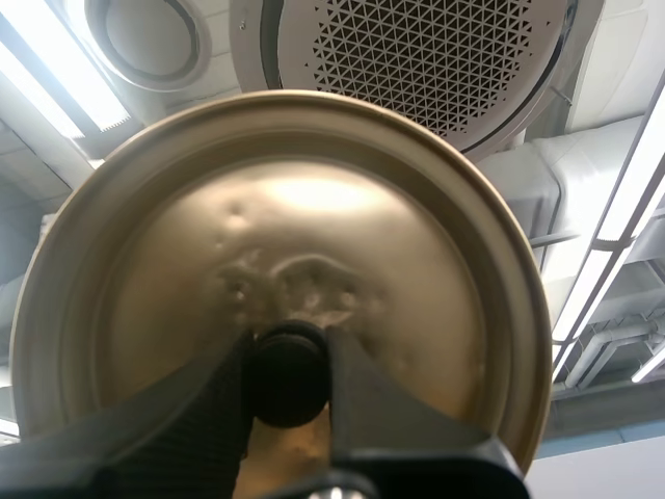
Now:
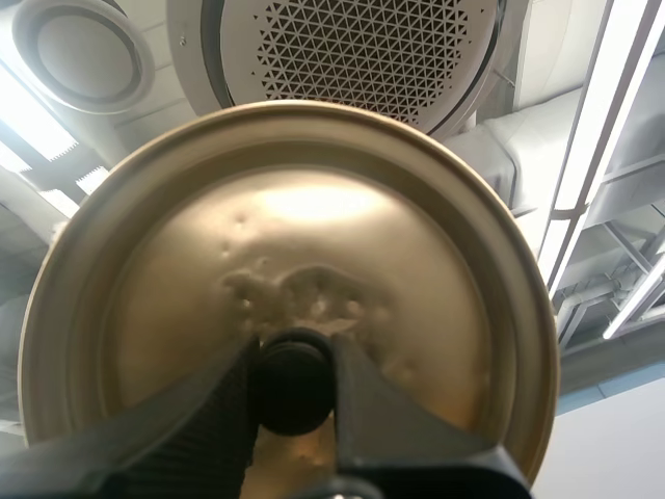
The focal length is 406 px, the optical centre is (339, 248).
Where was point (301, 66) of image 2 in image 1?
[355, 62]
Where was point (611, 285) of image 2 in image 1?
[647, 327]
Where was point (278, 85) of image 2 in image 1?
[330, 79]
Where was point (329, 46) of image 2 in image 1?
[386, 45]
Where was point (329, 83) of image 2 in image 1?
[381, 83]
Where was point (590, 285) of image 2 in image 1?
[624, 323]
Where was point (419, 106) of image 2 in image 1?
[469, 116]
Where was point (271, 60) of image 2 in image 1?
[326, 54]
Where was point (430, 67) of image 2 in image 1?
[486, 76]
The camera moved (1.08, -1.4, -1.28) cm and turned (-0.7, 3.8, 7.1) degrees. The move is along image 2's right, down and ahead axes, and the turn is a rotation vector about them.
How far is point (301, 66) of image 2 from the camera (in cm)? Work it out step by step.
In image 1: (355, 62)
Lens distortion: small
With the camera's turn undone = (355, 62) rotated by (0.7, -3.8, -7.1) degrees = (305, 57)
Parallax in y = 57 - 66 = -9 px, too small to triangulate
Estimated depth ≈ 96.7 cm
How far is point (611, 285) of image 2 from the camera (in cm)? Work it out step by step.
In image 1: (647, 327)
Lens distortion: small
With the camera's turn undone = (647, 327) rotated by (0.7, -3.8, -7.1) degrees = (613, 283)
Parallax in x = 613 - 611 = 2 px, too small to triangulate
Estimated depth ≈ 329.1 cm
